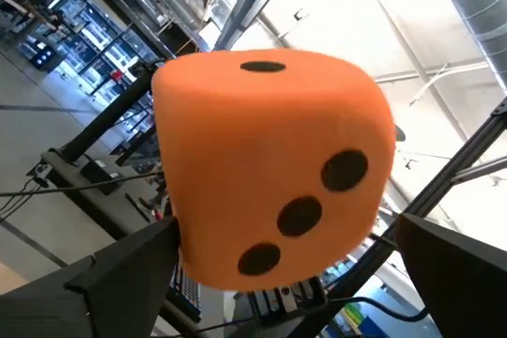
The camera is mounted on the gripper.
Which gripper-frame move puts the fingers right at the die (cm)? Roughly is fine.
left: 1 / up: 3 / back: 1

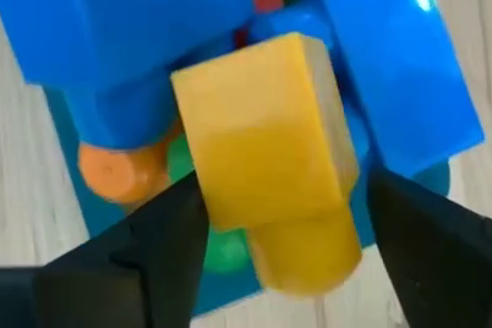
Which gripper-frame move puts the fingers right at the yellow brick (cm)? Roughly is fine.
left: 1 / up: 2 / back: 2

